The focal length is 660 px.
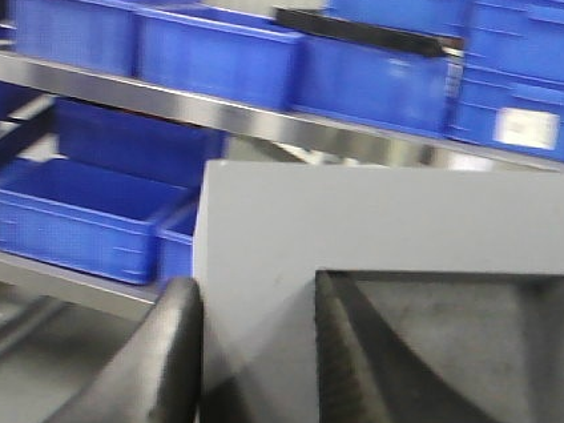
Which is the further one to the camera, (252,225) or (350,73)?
(350,73)

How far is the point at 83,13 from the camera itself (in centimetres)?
148.3

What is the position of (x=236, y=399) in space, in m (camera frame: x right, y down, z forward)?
(-0.008, 0.032, 0.114)

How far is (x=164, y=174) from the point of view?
6.090 ft

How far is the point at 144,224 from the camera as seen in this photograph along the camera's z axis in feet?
5.063

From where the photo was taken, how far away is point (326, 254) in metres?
0.128

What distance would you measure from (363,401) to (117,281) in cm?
157.9

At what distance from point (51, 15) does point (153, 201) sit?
577 mm

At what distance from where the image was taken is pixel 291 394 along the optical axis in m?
0.113

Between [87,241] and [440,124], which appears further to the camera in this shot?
[87,241]

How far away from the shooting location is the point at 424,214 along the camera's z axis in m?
0.136

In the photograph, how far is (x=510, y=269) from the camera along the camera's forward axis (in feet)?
0.445

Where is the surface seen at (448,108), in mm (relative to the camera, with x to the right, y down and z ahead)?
(364, -225, 1437)

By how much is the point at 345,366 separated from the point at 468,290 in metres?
0.054

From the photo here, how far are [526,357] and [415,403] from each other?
0.069 metres

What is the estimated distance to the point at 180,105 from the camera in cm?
134.3

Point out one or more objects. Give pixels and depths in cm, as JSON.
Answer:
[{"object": "gray block", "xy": [431, 224], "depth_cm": 13.6}]

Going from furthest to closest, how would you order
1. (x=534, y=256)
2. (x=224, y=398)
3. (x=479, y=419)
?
(x=534, y=256) > (x=224, y=398) > (x=479, y=419)
